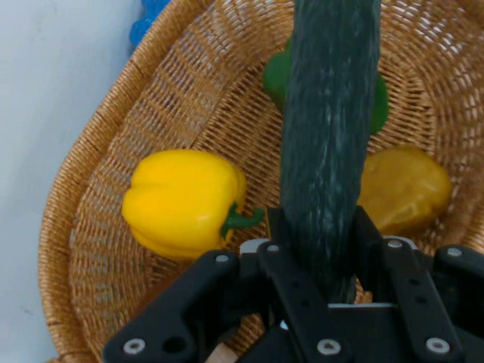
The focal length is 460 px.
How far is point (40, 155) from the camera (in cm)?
42.7
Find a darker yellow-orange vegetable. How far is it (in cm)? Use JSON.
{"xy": [404, 190], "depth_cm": 28.2}
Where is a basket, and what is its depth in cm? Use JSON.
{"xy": [99, 174], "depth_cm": 34.3}
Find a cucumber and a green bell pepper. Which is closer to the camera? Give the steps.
Cucumber: pixel (329, 137), depth ≈ 16.3 cm
Green bell pepper: pixel (277, 74), depth ≈ 29.1 cm
Depths: 16.3 < 29.1
Answer: cucumber
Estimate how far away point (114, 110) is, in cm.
34.1
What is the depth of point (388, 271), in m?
0.129
